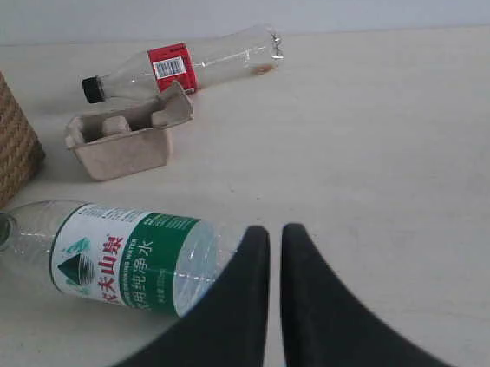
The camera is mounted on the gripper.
Determine the left-right offset of the green-label bottle @ column 114, row 259 from the fingertips. Answer in cm.
Answer: 10.0 left
How far vertically does the green-label bottle @ column 114, row 259 sit from the gripper's forward line, in the gripper's own frame in cm?
Answer: 9.3 down
After a 20 cm push forward along its pointing axis, is the end effector still shy of the green-label bottle @ column 114, row 259? Write 1 for yes and 0 for no.
Answer: 0
